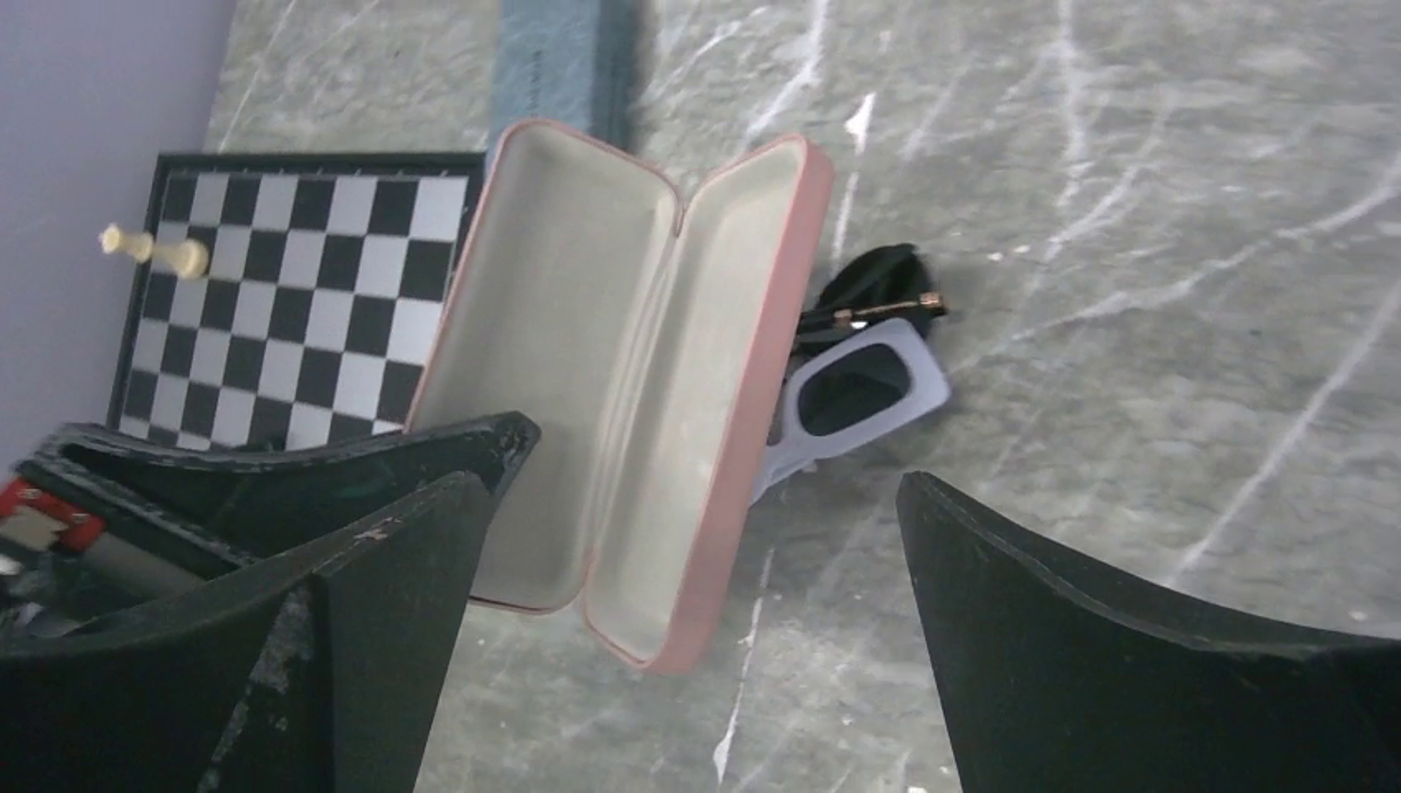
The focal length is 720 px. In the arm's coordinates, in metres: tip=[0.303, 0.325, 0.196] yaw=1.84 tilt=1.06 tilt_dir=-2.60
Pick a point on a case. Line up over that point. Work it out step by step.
Case: pixel (620, 314)
Spot straight below the gripper: (882, 487)
Offset right in the picture ≈ -0.074 m
Offset up in the picture ≈ 0.063 m
Picture right, in the arm's axes = (cos(yaw), sin(yaw)) = (cos(1.84), sin(1.84)) = (-0.266, 0.964)
Picture up, in the arm's axes = (-sin(yaw), cos(yaw)) = (-0.964, -0.266)
Move = offset right × picture right + offset up × picture up = -0.074 × (-0.266, 0.964) + 0.063 × (-0.964, -0.266) = (-0.041, -0.088) m
New position = tip + move = (0.303, 0.325) + (-0.041, -0.088) = (0.262, 0.237) m
Length of the move = √((-0.041)² + (-0.088)²) = 0.097 m
Lined up already (within 0.02 m)? 0.097 ≥ 0.02, so no
